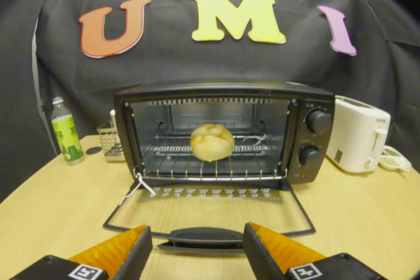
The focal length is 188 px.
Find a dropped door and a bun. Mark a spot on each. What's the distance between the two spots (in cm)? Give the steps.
Dropped door: pixel (208, 218), depth ≈ 25.8 cm
Bun: pixel (212, 142), depth ≈ 26.4 cm
Difference in the image plane ≈ 12.5 cm
Depth difference = 26.4 - 25.8 = 0.6 cm
Straight-line distance = sqrt(difference in the image plane^2 + depth difference^2) = sqrt(12.5^2 + 0.6^2) = 12.5 cm
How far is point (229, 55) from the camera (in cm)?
54.1
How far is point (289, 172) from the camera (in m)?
0.274
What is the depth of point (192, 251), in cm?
18.6
